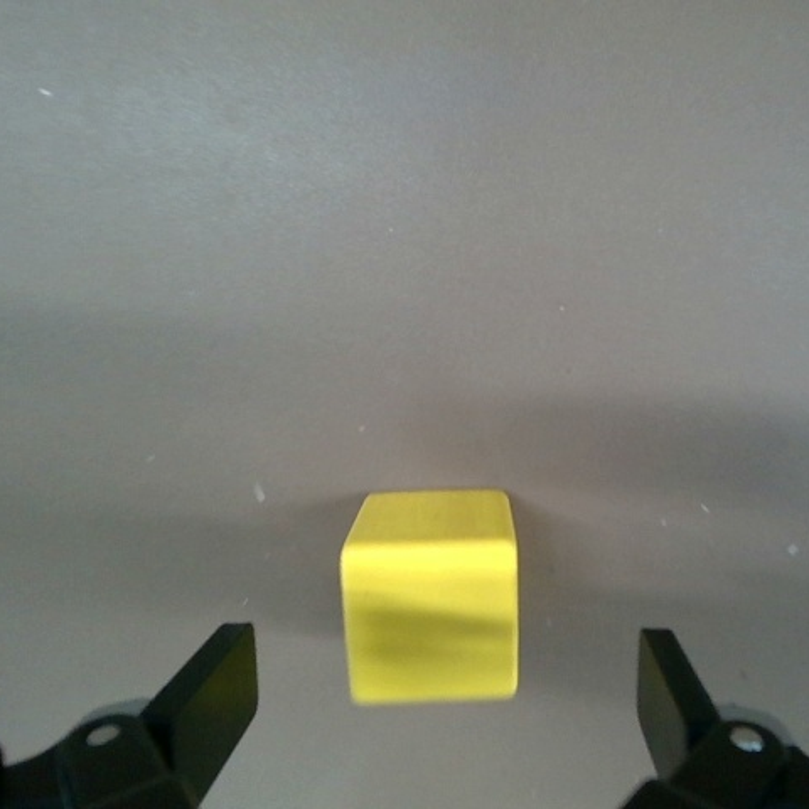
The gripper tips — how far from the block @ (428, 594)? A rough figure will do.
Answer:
Close to 2 centimeters.
